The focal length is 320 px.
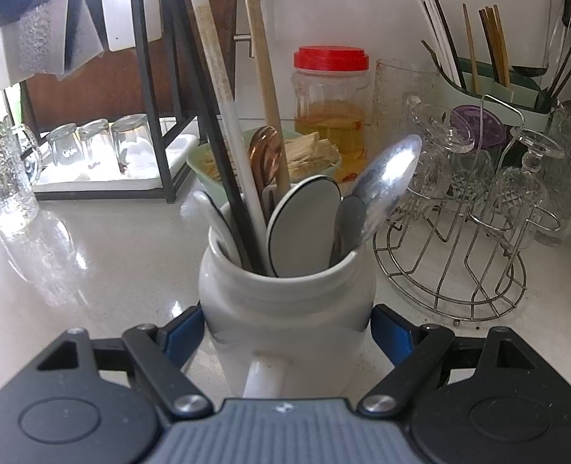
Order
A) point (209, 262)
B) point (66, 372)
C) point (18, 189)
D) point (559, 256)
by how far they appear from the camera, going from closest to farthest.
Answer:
point (66, 372) → point (209, 262) → point (559, 256) → point (18, 189)

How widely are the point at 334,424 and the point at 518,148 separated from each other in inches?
12.68

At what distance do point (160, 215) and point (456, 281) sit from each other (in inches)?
13.00

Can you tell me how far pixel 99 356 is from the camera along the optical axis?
0.253ft

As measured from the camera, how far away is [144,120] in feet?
1.250

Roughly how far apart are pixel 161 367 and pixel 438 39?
38.5cm

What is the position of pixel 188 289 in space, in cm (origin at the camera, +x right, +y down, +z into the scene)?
(-8.6, 5.1, 27.2)

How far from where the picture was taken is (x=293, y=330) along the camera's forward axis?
0.347ft

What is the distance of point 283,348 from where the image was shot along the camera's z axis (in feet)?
0.361

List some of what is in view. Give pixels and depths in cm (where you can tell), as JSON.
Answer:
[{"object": "black stick", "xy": [212, 139]}, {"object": "red-lidded bottle", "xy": [330, 105], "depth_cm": 35.9}, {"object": "white handle", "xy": [216, 87]}, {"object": "wooden handle", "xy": [266, 83], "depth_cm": 13.3}, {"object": "white ladle", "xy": [302, 226], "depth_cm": 11.8}, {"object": "wire rack", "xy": [454, 261]}]

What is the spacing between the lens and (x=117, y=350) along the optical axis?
79 mm

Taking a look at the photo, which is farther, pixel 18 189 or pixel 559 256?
pixel 18 189

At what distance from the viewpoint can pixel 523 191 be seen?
0.803 feet

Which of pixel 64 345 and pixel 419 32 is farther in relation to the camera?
pixel 419 32

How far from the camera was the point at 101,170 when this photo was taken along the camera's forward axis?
1.350ft

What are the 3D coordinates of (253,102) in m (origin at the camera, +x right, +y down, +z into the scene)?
(-0.048, -0.194, 0.451)

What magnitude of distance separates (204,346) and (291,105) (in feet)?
1.211

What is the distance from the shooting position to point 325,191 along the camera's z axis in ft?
0.392
